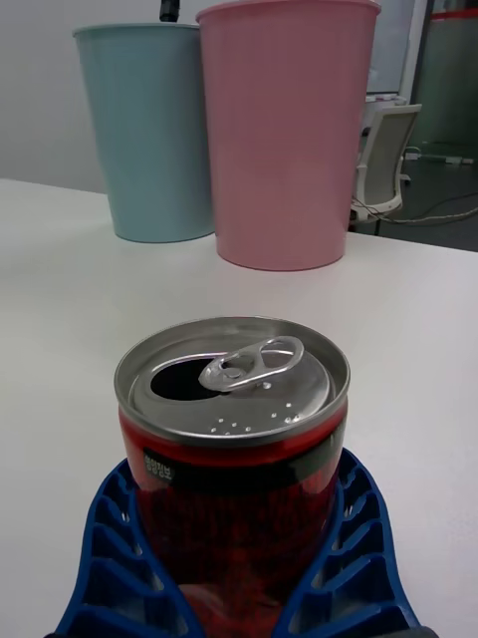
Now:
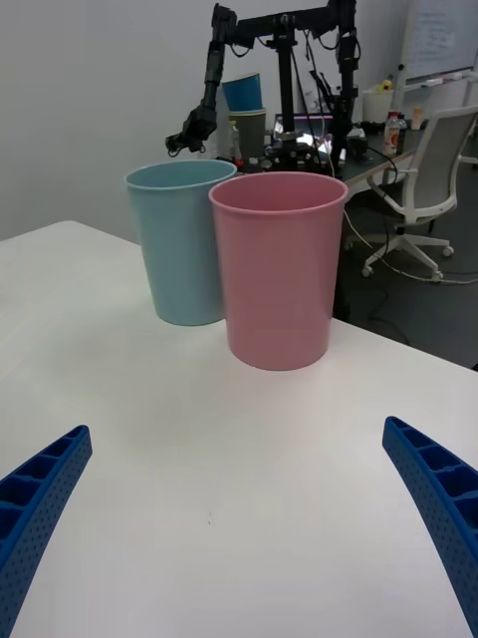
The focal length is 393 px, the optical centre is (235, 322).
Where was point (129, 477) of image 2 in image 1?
[95, 388]
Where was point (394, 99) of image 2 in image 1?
hidden
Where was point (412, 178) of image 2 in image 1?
[362, 174]
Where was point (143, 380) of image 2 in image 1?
[106, 290]
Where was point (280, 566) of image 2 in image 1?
[382, 476]
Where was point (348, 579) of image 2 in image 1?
out of view
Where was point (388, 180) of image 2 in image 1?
hidden
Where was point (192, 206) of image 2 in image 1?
[168, 58]
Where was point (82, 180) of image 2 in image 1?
[15, 161]
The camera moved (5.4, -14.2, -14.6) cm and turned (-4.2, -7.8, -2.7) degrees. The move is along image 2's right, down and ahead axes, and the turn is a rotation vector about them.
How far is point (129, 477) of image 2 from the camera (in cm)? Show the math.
Same point in image 1: (95, 388)
Lens distortion: small
Without the rotation = (95, 388) rotated by (4.2, 7.8, 2.7) degrees = (152, 352)
Shift in y = 352 - 477 = -125 px
Pixels from centre = 352 - 322 = 30 px
Depth = (focal length · move down - pixels from centre · move ahead) / shift = (393 · (-14.2) - 30 · (-14.6)) / (-125) = (-5580.6 - (-438)) / (-125) = -5142.6 / (-125) = 41.1 cm
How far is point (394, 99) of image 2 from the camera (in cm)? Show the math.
Same point in image 1: hidden, so can't triangulate
Depth by eye ≈ 281.2 cm
